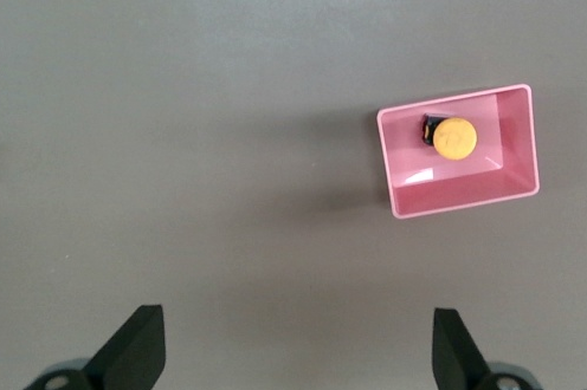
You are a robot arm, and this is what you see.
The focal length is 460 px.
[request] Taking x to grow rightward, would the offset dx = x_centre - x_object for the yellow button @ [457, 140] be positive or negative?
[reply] Negative
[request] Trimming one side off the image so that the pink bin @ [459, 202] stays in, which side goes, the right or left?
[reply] Left
